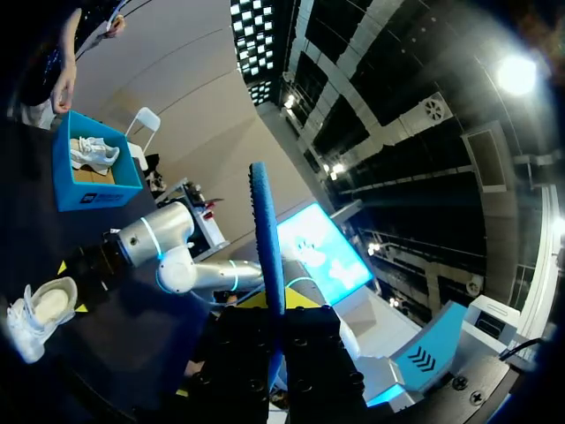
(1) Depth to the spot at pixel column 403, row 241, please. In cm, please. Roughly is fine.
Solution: 573 centimetres.
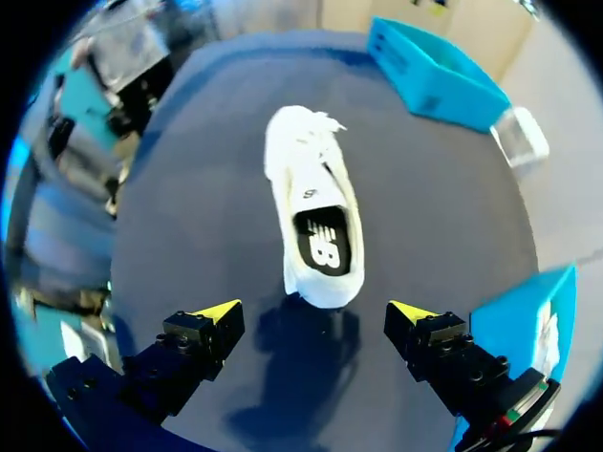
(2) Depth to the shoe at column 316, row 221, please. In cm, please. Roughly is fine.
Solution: 24 centimetres.
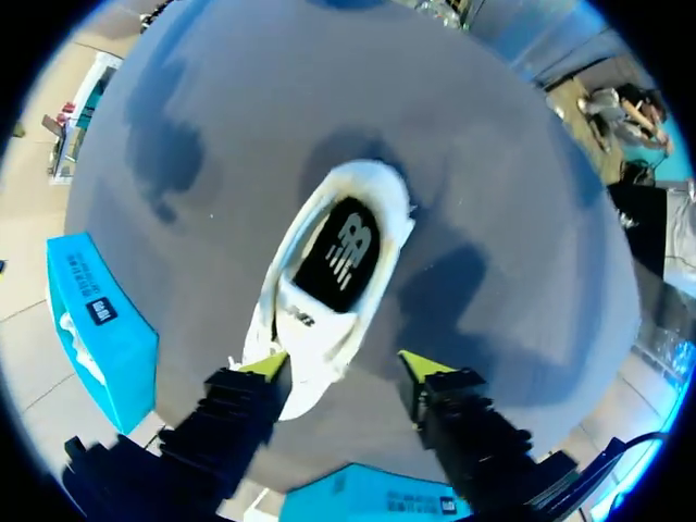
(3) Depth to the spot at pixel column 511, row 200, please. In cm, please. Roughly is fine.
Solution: 20 centimetres.
